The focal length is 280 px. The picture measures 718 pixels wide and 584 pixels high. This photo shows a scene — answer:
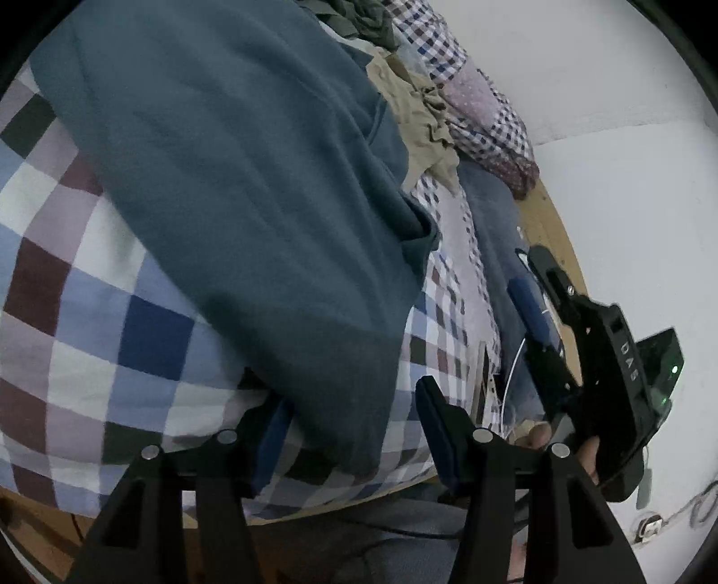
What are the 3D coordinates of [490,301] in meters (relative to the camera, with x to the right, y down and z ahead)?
(0.372, -0.028, 0.691)

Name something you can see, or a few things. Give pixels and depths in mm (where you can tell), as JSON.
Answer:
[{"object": "blue garment", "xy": [251, 189], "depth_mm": 105}, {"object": "checked bedspread", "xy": [90, 315]}]

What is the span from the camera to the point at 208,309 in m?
0.09

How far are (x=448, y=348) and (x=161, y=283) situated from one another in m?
0.27

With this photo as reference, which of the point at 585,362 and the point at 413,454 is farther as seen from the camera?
the point at 413,454

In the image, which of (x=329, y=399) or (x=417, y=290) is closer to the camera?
(x=329, y=399)

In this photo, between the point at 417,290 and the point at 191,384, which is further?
the point at 417,290

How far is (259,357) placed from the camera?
0.10 metres

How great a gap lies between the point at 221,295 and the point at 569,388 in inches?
9.17

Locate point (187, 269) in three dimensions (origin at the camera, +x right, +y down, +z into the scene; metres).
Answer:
(-0.056, -0.014, 0.081)

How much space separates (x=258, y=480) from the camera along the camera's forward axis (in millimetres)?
66

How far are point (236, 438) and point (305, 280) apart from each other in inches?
2.99

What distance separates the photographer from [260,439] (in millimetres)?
77

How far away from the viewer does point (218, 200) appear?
9.1 cm

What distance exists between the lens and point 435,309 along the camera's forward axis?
275mm

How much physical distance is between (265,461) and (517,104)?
1.61 m

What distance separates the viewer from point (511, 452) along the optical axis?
67 mm

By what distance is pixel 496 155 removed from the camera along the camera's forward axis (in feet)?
2.69
